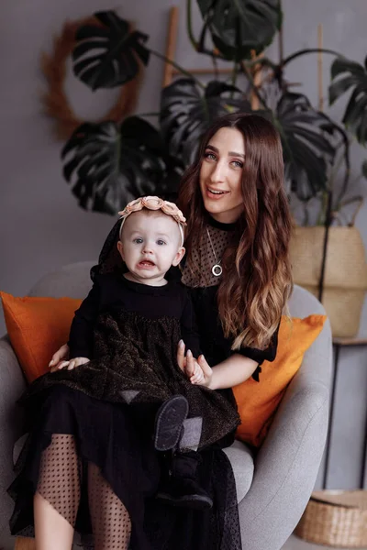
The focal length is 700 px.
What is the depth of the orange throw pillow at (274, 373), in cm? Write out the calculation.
Edges: (313, 314), (245, 442)
Physical size ~ 39.5 cm
Apparent size = sqrt((313 - 245)**2 + (442 - 314)**2) = 145 px
Depth = focal length * physical size / apparent size = 700 * 39.5 / 145 = 190.7 cm
